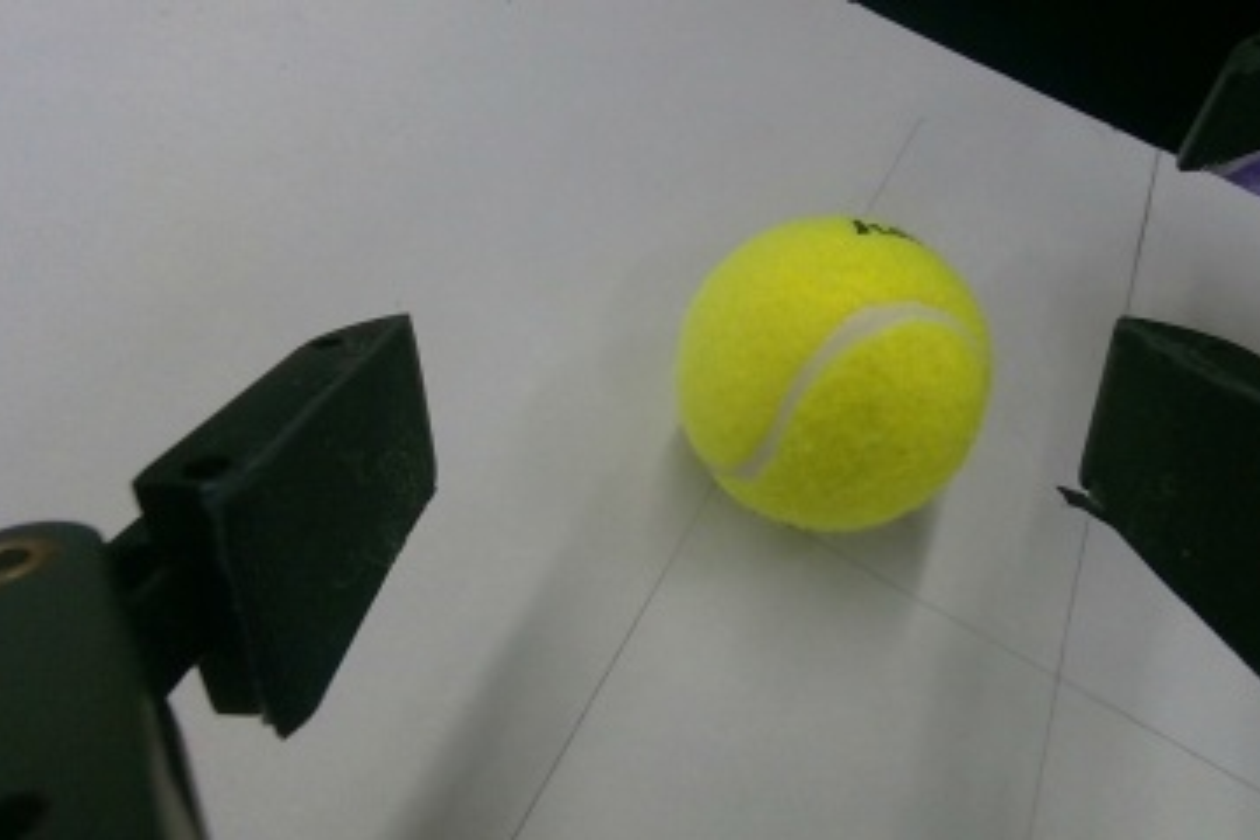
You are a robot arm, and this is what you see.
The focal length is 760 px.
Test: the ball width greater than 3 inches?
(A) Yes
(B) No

B

